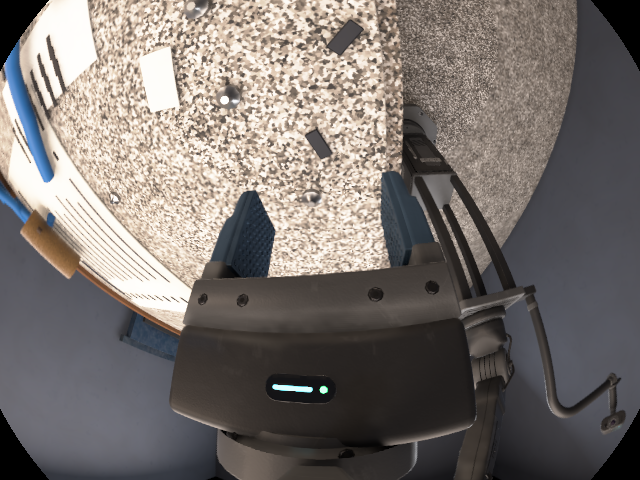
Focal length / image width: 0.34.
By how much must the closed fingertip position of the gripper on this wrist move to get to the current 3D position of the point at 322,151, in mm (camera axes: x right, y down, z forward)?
(2, -86, 122)

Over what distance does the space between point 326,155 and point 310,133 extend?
0.117 feet

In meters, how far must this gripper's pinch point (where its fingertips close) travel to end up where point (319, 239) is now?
0.267

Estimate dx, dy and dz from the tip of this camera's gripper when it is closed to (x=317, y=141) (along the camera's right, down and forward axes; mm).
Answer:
(-4, -95, 111)

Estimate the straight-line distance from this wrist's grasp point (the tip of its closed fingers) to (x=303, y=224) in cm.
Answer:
23.7

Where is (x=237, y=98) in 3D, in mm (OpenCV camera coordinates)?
(-90, -154, 191)

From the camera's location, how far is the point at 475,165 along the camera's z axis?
104.7 cm

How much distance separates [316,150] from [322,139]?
0.017m

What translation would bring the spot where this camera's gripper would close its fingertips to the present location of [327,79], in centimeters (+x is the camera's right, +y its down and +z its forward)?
(0.7, -14.7, 5.6)

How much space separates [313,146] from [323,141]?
1.4 cm

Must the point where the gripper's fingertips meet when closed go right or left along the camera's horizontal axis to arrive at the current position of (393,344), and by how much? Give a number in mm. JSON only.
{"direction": "right", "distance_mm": 18}

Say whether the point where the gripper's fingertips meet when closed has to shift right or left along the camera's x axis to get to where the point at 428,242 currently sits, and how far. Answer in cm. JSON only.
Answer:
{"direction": "right", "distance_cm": 4.0}

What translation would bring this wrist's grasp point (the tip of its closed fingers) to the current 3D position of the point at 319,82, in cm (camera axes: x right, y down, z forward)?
(-0.2, -14.4, 5.9)

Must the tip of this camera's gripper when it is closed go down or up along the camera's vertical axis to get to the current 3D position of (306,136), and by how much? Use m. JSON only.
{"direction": "up", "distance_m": 0.099}

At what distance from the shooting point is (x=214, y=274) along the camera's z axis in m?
0.084

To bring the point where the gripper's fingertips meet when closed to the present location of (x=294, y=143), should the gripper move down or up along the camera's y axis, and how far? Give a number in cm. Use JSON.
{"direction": "up", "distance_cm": 9.7}

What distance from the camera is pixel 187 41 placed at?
0.133 metres

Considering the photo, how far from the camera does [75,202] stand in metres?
0.285

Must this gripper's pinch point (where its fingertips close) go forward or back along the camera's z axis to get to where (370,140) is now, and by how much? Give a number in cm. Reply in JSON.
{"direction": "forward", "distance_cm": 11.3}

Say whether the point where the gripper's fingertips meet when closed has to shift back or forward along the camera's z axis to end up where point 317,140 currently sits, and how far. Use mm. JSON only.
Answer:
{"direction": "forward", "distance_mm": 110}
